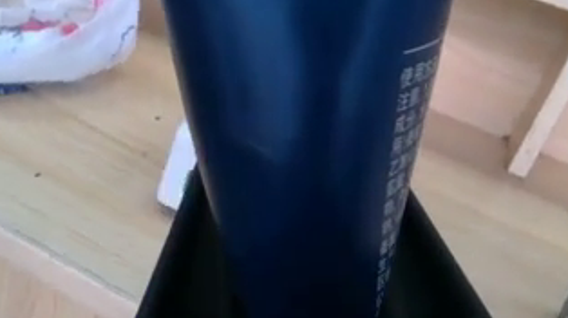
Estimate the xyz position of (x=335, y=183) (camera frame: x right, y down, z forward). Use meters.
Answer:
(0.005, 0.003, 0.064)

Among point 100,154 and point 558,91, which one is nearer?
point 100,154

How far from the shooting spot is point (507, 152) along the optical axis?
24.66 inches

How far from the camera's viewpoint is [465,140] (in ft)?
2.082

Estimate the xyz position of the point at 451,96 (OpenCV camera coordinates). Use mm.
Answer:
(188, -70, 687)

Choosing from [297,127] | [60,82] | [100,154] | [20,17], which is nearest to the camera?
[297,127]

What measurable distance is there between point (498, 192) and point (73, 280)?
382 mm

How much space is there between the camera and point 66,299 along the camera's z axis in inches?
12.05

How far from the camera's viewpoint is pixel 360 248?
71mm

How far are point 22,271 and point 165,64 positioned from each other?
0.327 meters

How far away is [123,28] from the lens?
1.597 ft

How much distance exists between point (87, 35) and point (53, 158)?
0.120m

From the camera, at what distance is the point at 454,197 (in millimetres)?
500

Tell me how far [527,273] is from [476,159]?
186 millimetres

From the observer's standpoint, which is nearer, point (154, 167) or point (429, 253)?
point (429, 253)

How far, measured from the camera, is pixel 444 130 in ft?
2.102

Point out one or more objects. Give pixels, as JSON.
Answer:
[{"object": "lotion tube", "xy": [295, 123]}]

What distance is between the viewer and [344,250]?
0.069 m
